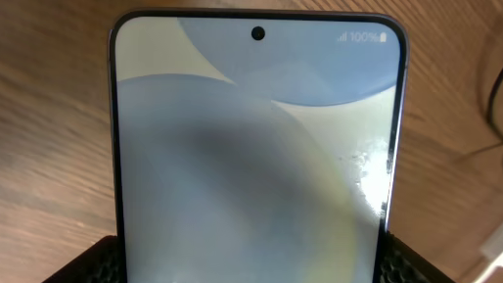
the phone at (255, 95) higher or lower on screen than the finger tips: higher
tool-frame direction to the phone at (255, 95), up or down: up
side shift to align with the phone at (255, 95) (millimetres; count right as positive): +5
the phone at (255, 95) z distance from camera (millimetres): 82
